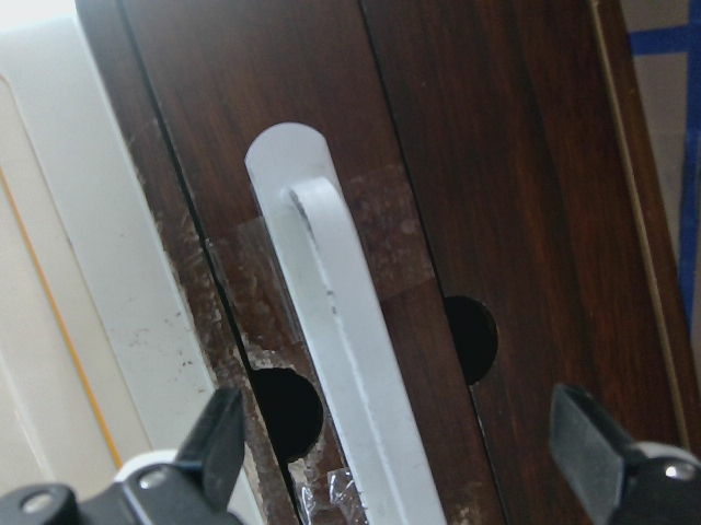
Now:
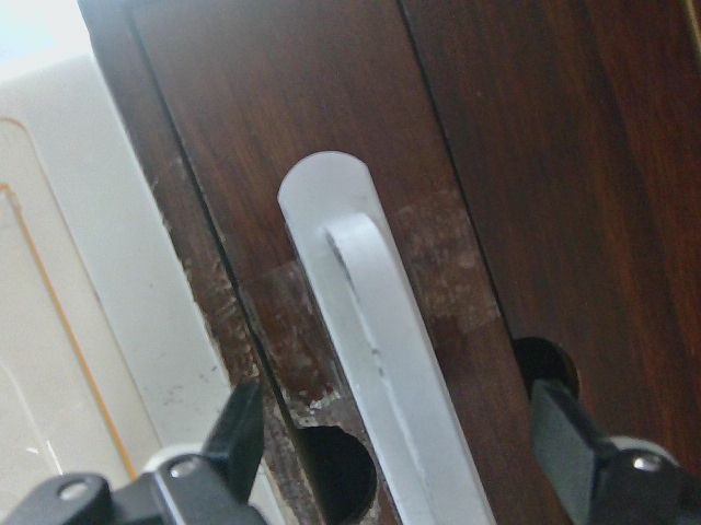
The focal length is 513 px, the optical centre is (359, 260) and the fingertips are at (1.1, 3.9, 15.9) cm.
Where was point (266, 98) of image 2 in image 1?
[237, 71]
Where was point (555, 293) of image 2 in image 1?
[481, 259]
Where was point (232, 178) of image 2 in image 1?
[204, 141]
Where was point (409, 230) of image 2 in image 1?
[359, 197]
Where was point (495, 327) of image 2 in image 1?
[430, 286]
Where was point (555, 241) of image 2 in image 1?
[483, 215]
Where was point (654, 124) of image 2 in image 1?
[566, 121]
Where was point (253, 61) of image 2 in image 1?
[226, 36]
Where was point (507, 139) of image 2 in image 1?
[446, 125]
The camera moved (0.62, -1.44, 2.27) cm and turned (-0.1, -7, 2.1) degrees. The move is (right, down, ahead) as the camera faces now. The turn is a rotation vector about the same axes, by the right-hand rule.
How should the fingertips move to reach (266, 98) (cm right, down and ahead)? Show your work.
Match in image 1: (237, 71)
Lens distortion: small
Without the rotation = (237, 71) rotated by (0.1, 7, -2.1) degrees = (295, 77)
Shift in x = 295 - 266 = 29 px
Pixels from centre = 295 - 359 = -64 px
Depth = (focal length * move right - pixels from centre * move ahead) / shift = (513 * 0.62 - (-64) * 2.27) / 29 = (318.06 - (-145.28)) / 29 = 463.34 / 29 = 16.0 cm
Right of the camera = (x - centre x) * depth / focal length = (266 - 359) * 16.0 / 513 = -2.9 cm
Down from the camera = (y - centre y) * depth / focal length = (98 - 260) * 16.0 / 513 = -5.1 cm
From the fingertips = (right, down, depth) - fingertips = (-2.9, -5.1, 16.0) - (1.1, 3.9, 15.9) = (-4.0, -9.0, 0.1) cm
Would closing now pinch that exact spot? no
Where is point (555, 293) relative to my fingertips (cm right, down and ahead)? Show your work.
Match in image 1: (481, 259)
Lens distortion: small
Without the rotation = (481, 259) rotated by (0.1, 7, -2.1) degrees = (549, 252)
Shift in y = 252 - 293 = -41 px
Pixels from centre = 252 - 260 = -8 px
Depth = (focal length * move down - pixels from centre * move ahead) / shift = (513 * (-1.44) - (-8) * 2.27) / (-41) = (-738.72 - (-18.16)) / (-41) = -720.56 / (-41) = 17.6 cm
Right of the camera = (x - centre x) * depth / focal length = (555 - 359) * 17.6 / 513 = 6.7 cm
Down from the camera = (y - centre y) * depth / focal length = (293 - 260) * 17.6 / 513 = 1.1 cm
From the fingertips = (right, down, depth) - fingertips = (6.7, 1.1, 17.6) - (1.1, 3.9, 15.9) = (5.6, -2.8, 1.7) cm
Would closing now pinch that exact spot? no
